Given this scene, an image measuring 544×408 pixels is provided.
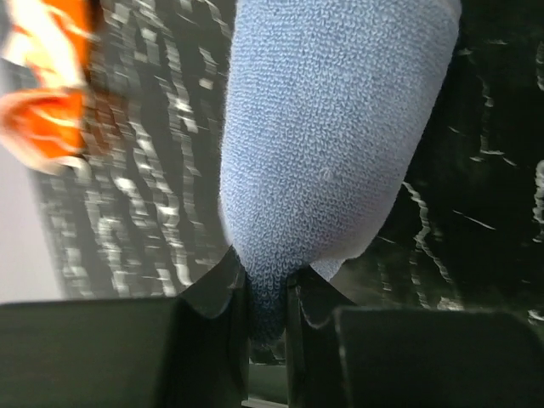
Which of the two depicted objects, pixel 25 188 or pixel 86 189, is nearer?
pixel 86 189

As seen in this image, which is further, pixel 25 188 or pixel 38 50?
pixel 25 188

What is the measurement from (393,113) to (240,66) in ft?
0.17

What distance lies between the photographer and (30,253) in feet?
1.81

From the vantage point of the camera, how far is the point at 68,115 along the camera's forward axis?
36.3cm

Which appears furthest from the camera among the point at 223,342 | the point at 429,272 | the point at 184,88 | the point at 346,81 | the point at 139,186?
the point at 139,186

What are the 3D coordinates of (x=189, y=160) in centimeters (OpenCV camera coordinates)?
(-6.4, -3.6, 25.1)

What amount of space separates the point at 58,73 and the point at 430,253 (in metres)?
0.40

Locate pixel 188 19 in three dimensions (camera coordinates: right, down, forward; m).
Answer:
(-0.059, -0.129, 0.226)

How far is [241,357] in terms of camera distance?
98 mm

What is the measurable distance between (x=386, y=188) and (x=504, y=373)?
0.09 metres

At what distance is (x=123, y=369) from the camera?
0.099ft

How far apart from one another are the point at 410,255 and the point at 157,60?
0.761 ft

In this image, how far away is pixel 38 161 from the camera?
372 millimetres

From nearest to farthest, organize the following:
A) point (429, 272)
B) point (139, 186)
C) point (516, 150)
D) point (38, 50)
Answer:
point (516, 150) < point (429, 272) < point (139, 186) < point (38, 50)

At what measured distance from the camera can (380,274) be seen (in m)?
0.16

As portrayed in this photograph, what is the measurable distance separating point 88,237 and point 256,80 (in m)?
0.40

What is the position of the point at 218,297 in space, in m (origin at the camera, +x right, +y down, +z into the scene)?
(-0.014, 0.022, 0.083)

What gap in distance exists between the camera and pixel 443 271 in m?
0.14

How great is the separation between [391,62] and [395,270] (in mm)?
96

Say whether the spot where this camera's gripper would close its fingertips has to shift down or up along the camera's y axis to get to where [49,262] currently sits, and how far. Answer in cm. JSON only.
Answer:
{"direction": "down", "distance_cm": 7.6}

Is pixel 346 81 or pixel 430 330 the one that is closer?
pixel 430 330

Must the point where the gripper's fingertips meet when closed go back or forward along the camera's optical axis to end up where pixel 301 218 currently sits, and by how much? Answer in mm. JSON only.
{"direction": "back", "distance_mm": 45}

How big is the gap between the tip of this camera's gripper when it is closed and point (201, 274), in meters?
0.13

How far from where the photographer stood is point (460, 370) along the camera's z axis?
30mm

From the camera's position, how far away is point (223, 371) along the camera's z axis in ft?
0.22

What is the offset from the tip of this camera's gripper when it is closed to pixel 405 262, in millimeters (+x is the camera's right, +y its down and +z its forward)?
(63, 6, 2)
